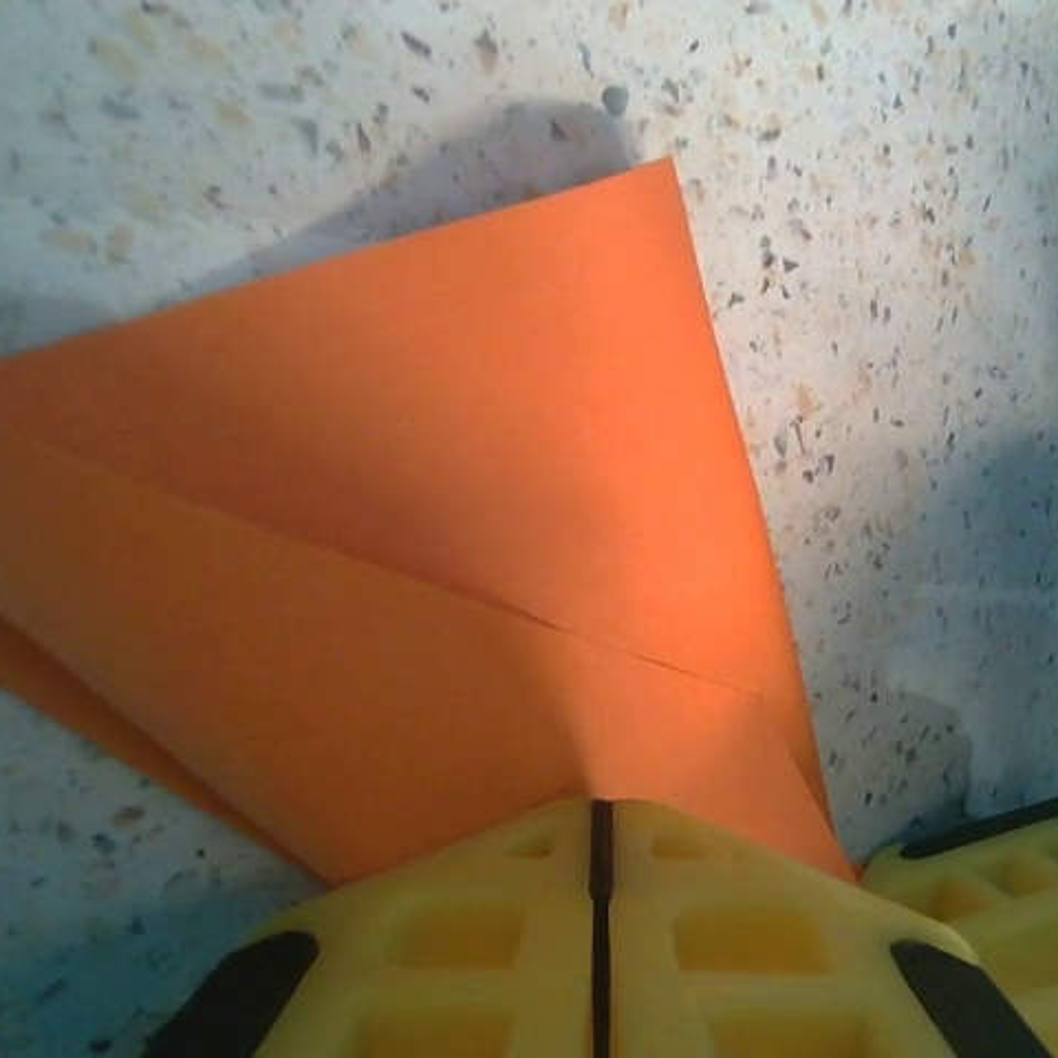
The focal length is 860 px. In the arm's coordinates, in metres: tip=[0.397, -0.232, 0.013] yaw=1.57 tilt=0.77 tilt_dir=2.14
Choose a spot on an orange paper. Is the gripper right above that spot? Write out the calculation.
Orange paper: at (378, 541)
Spot straight below the gripper: (582, 831)
Gap right in the image ≈ -0.025 m
Gap up in the image ≈ 0.034 m
Image right, in the arm's axes = (cos(yaw), sin(yaw)) = (cos(1.57), sin(1.57)) = (0.001, 1.000)
Image up, in the arm's axes = (-sin(yaw), cos(yaw)) = (-1.000, 0.001)
Move = gap right × image right + gap up × image up = -0.025 × (0.001, 1.000) + 0.034 × (-1.000, 0.001) = (-0.034, -0.025) m
Target = tip + move = (0.397, -0.232) + (-0.034, -0.025) = (0.363, -0.257) m
Length of the move = √((-0.034)² + (-0.025)²) = 0.042 m
Lined up (within 0.02 m)? 0.042 ≥ 0.02, so no
